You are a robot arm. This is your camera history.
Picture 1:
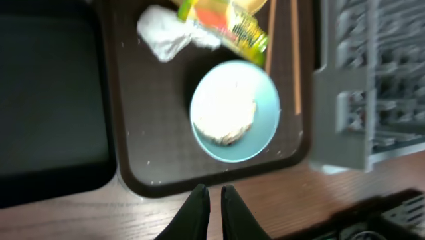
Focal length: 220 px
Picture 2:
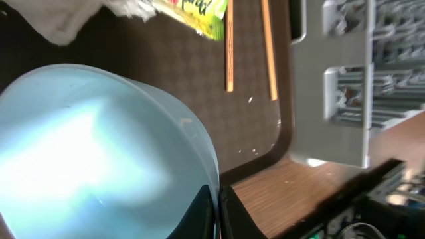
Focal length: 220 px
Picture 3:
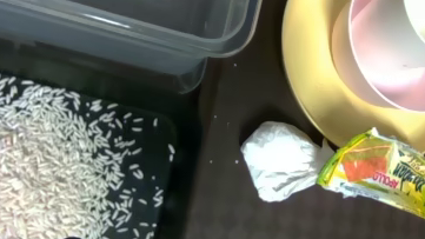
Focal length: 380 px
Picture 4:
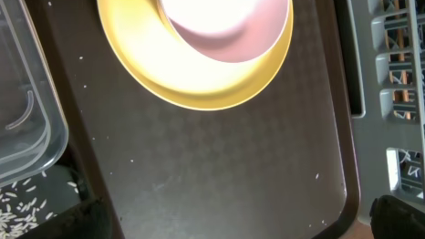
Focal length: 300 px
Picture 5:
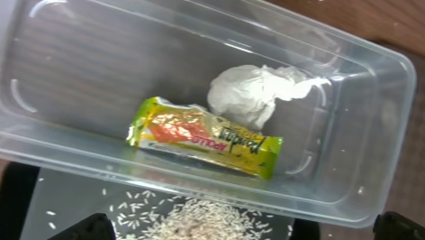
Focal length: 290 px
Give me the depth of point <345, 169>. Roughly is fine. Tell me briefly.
250 mm or so.
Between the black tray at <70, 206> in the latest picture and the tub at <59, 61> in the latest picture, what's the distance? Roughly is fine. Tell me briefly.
Close to 130 mm.
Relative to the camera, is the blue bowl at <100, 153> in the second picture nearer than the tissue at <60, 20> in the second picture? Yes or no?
yes
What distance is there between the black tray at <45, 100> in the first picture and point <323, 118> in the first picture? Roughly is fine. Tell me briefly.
Around 363 mm, point to point.
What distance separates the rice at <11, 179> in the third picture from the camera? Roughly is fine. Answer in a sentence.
The depth is 247 mm.
